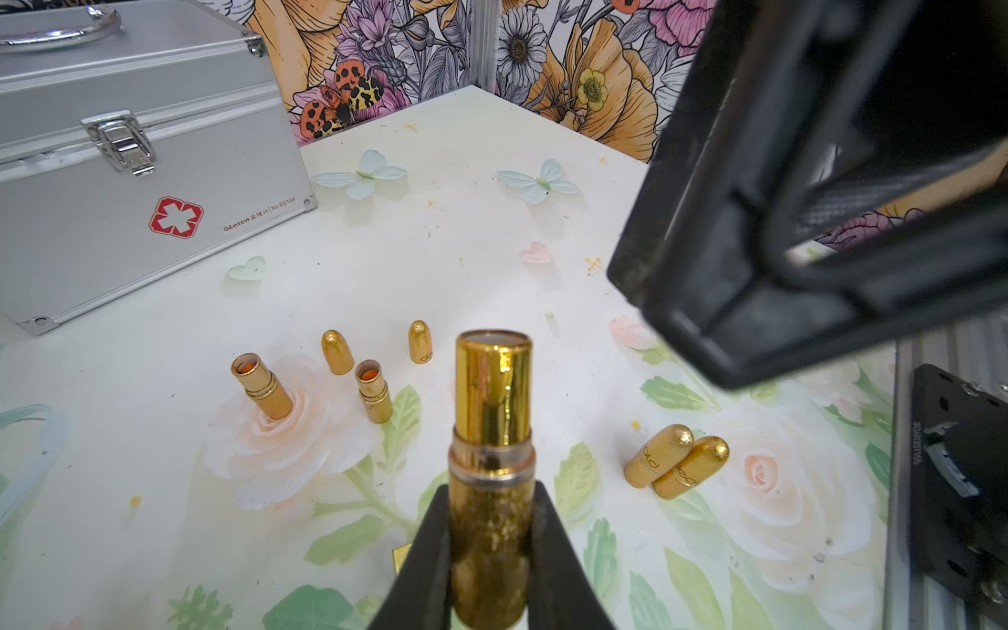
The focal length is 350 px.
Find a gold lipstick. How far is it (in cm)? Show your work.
Pixel: (491, 455)
Opposite edges: (449, 480), (534, 480)
Apparent size = 534 - 449 = 85 px
Real size ≈ 1.7 cm
Depth = focal length × real size / apparent size = 350 × 1.7 / 85 = 7.0 cm
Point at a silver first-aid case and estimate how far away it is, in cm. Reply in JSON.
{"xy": [152, 165], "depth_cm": 29.3}
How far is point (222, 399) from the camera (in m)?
0.276
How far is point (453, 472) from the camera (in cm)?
7.2
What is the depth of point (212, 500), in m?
0.234
